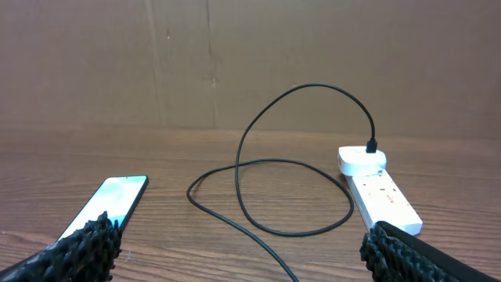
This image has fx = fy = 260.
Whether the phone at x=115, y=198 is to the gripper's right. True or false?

false

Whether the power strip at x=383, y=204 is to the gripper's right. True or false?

true

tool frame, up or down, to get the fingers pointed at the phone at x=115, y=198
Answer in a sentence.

To aim directly at the phone at x=115, y=198, the end effector must shift, in its own frame, down.

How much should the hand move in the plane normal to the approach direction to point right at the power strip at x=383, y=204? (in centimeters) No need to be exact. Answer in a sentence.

The alignment correction needed for the power strip at x=383, y=204 in the gripper's own frame is 18 centimeters right and 15 centimeters down.

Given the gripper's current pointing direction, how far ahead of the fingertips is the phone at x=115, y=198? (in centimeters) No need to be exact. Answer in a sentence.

Only counting the approach direction, the phone at x=115, y=198 is forward of the fingertip plane by 25 centimeters.

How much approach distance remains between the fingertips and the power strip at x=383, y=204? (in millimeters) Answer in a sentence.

The power strip at x=383, y=204 lies ahead of the gripper tips, along the gripper axis, by 203 millimeters.

